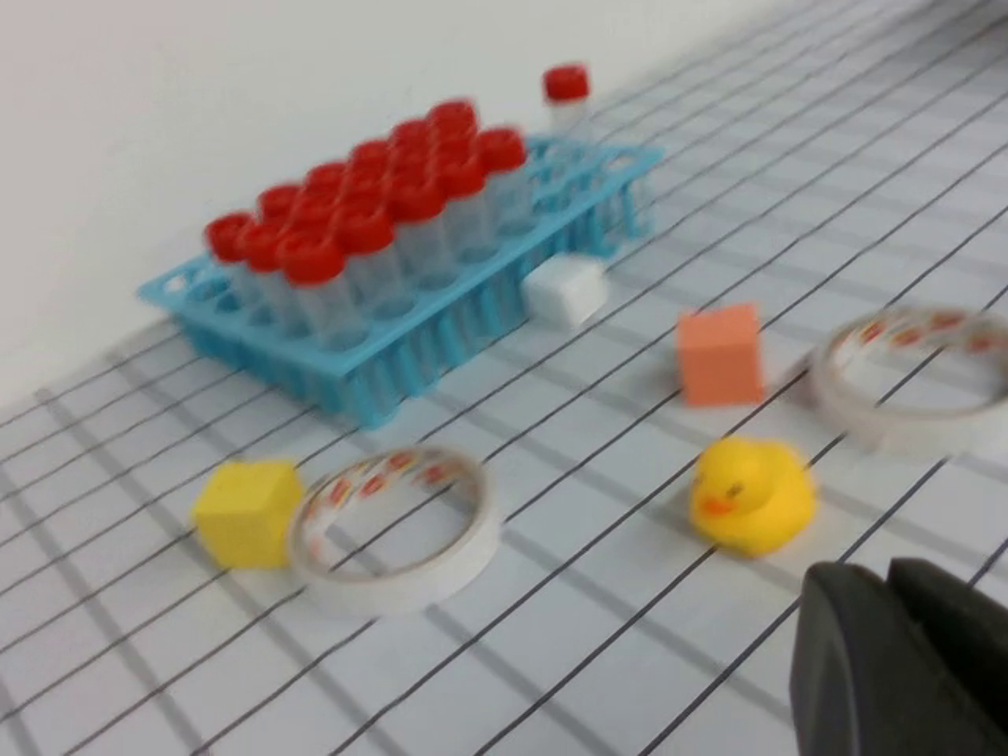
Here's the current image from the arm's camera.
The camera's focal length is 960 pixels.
Width-wise, the white cube near (x=564, y=290) comes in at 50 mm.
Side to side, the width of the yellow cube near (x=246, y=504) is about 41 mm.
The segment joining the white cube near (x=564, y=290) and the blue test-tube rack near (x=589, y=203) has a length of 70 mm.
From the camera's viewpoint, the farther of the yellow duck near (x=753, y=489) and the blue test-tube rack near (x=589, y=203) is the blue test-tube rack.
To fit around the yellow duck near (x=753, y=489), the fingers should spread 50 mm.
Looking at the white cube near (x=564, y=290) and the yellow cube near (x=246, y=504), the one further back is the white cube.
